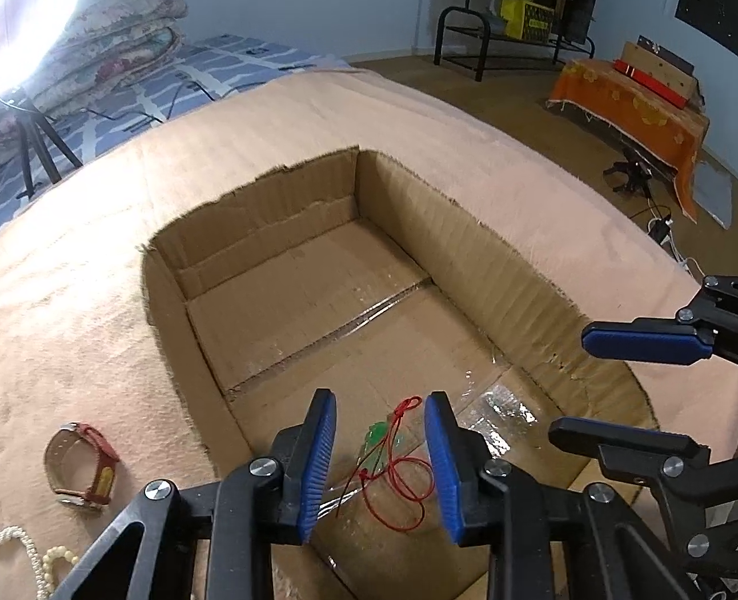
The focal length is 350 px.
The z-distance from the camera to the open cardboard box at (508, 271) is 18.3 centimeters.
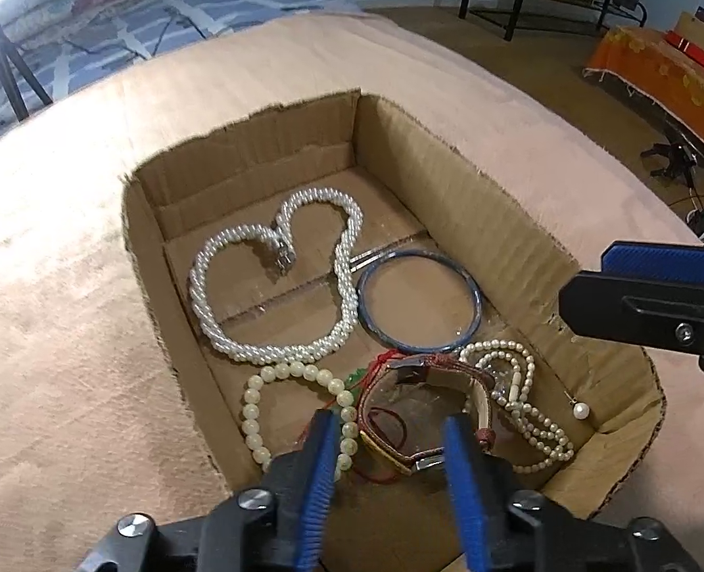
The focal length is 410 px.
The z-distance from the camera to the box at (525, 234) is 19.0 centimeters.
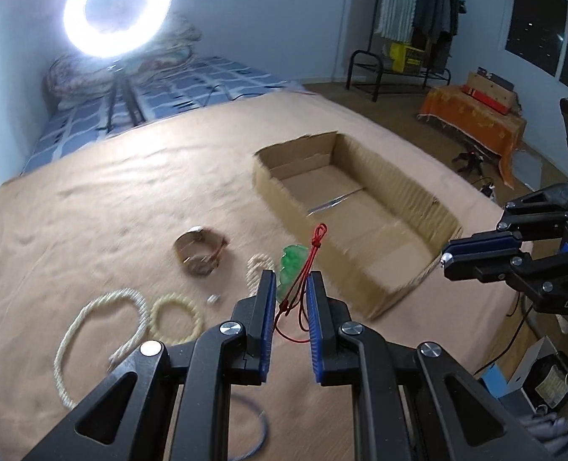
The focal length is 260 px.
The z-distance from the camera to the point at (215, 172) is 41.7 centimeters.
